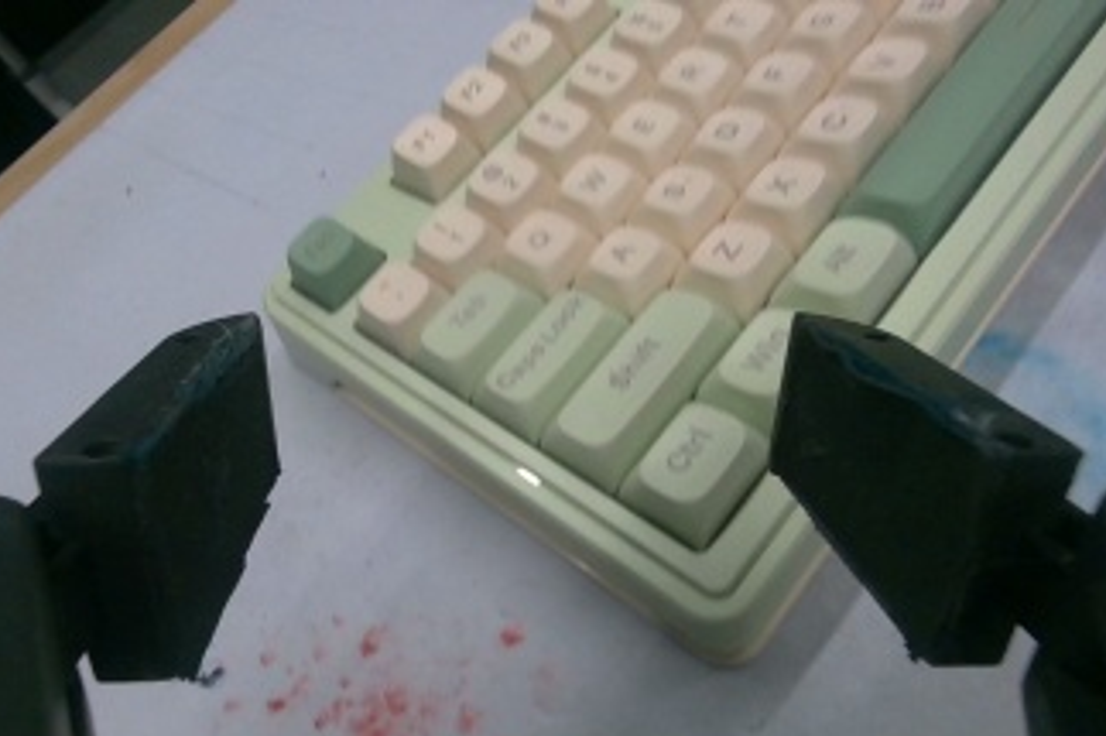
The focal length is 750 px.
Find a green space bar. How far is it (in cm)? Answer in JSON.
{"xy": [912, 193], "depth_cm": 13.6}
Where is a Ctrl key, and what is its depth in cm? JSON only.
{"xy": [700, 470], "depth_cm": 12.3}
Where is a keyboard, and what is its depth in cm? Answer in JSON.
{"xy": [689, 169], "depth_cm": 15.7}
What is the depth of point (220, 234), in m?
0.269
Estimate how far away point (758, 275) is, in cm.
13.9
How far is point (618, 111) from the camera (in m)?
0.176
